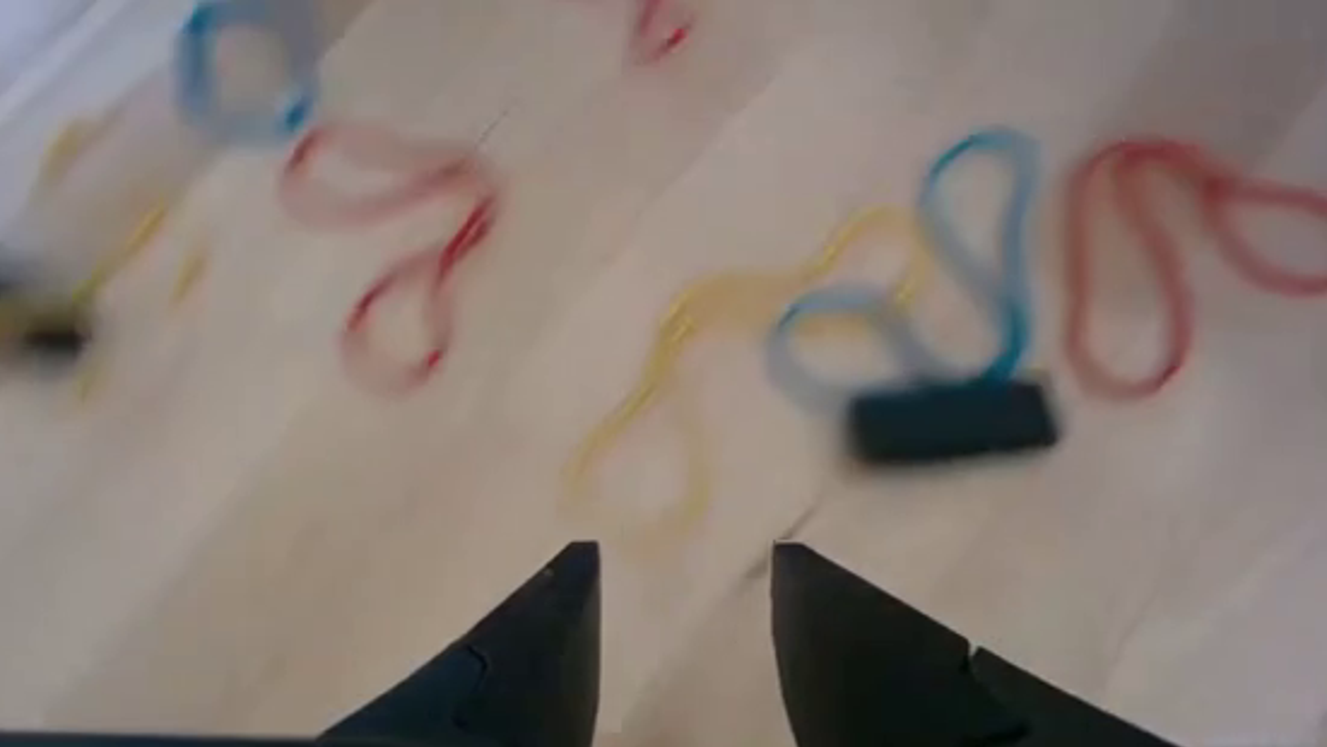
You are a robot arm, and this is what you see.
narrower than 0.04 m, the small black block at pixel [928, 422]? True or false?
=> true
